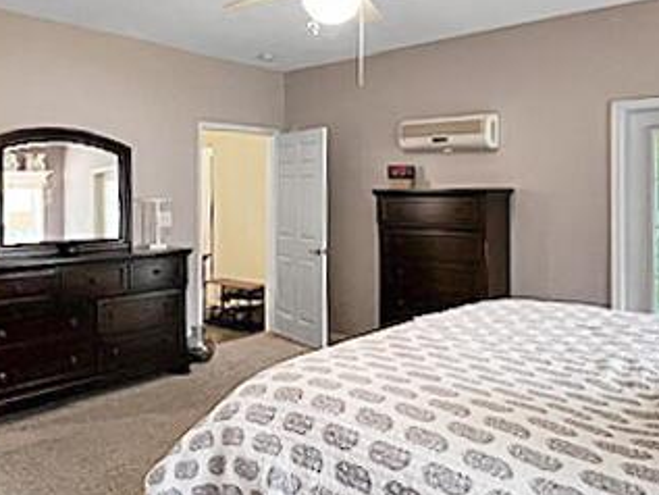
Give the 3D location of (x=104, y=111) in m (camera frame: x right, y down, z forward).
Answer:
(-1.65, -1.00, 4.87)

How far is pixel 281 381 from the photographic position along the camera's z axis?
196 centimetres

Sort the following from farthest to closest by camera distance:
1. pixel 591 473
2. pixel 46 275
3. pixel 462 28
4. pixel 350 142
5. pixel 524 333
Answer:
pixel 350 142, pixel 462 28, pixel 46 275, pixel 524 333, pixel 591 473

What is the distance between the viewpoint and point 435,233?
15.5 feet

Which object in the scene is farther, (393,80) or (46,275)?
(393,80)

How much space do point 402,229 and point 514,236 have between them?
79 cm

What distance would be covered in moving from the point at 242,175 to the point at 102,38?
2.86m

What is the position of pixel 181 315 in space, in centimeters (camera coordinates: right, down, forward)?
(-111, 50, 497)

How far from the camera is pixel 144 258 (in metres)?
4.63

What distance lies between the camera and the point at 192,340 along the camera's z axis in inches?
218

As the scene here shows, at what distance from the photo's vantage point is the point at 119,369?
14.7 ft

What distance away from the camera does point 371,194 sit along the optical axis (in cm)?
573

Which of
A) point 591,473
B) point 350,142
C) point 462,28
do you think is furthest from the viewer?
point 350,142

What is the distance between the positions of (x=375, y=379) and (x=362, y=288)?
3.86 metres

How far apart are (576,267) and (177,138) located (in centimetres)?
316

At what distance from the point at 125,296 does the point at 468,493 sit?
141 inches

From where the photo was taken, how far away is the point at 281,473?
169 centimetres

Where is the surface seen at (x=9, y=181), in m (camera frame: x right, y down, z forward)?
(-2.08, -0.42, 4.28)

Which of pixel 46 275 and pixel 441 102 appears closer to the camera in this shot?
pixel 46 275

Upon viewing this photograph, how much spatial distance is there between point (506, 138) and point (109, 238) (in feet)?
9.69

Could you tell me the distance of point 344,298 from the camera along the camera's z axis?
235 inches

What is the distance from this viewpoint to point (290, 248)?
6085mm
